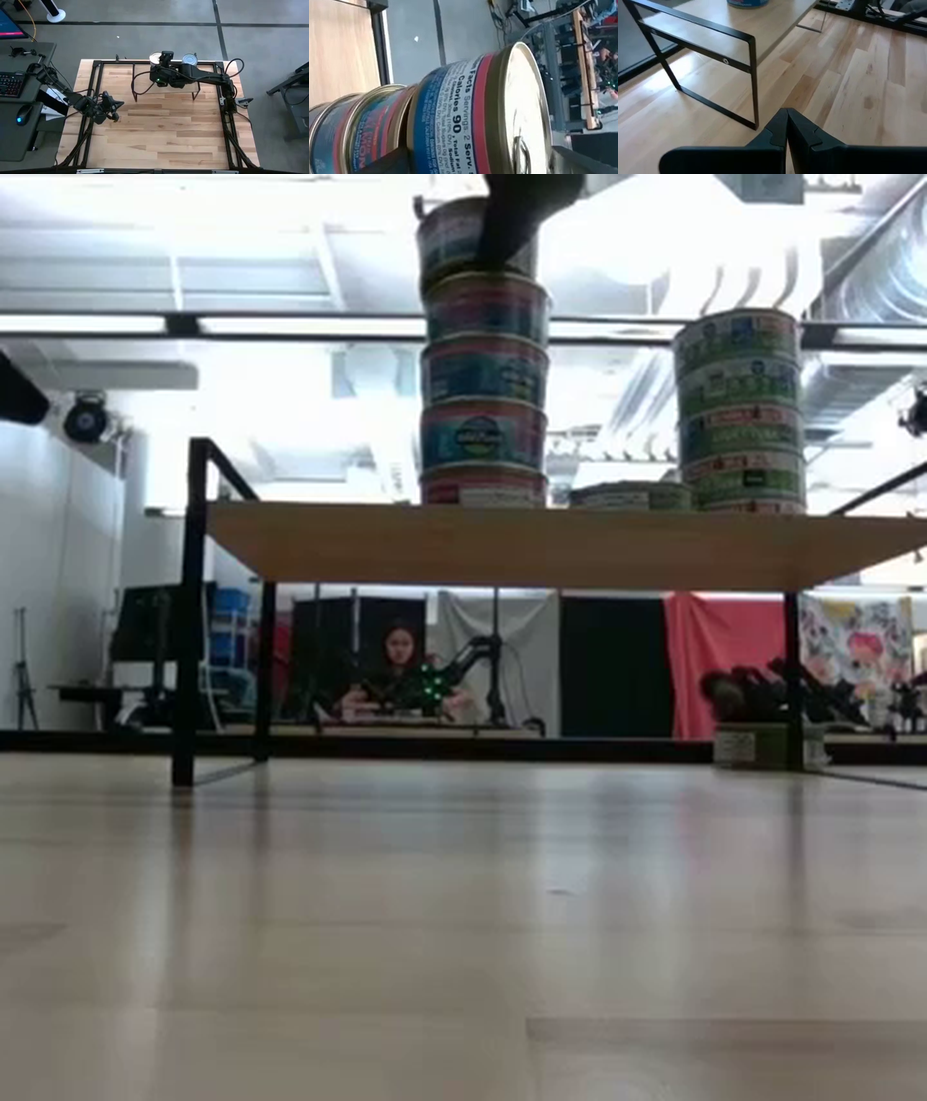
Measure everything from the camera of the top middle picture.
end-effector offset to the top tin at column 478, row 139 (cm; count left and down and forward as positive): [0.4, -1.5, -1.4]
